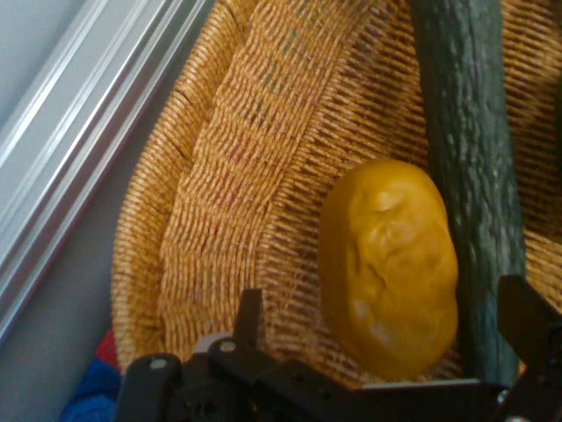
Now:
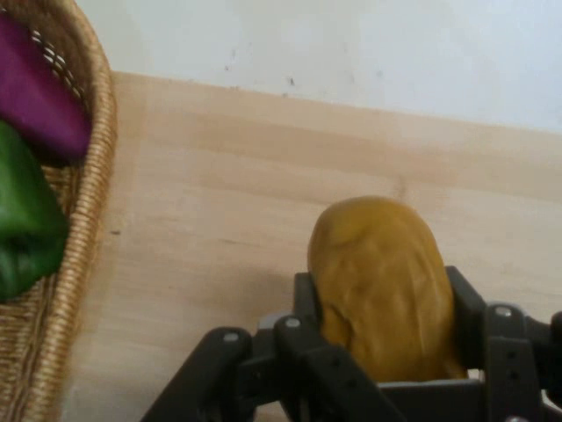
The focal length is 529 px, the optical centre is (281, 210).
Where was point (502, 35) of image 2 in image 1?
out of view
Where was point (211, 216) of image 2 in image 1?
out of view
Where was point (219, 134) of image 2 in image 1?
out of view
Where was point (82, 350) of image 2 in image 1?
out of view
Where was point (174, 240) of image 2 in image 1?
out of view
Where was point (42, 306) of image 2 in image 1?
out of view
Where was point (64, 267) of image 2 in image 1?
out of view
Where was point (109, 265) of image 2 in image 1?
out of view
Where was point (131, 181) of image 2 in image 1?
out of view
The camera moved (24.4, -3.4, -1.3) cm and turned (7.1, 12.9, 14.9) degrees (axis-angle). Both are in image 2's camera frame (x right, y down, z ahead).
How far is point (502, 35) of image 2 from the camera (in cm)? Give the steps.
Match in image 1: out of view, so can't triangulate
Estimated depth: about 38.8 cm
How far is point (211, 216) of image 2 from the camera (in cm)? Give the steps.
Match in image 1: out of view, so can't triangulate
Estimated depth: about 32.5 cm
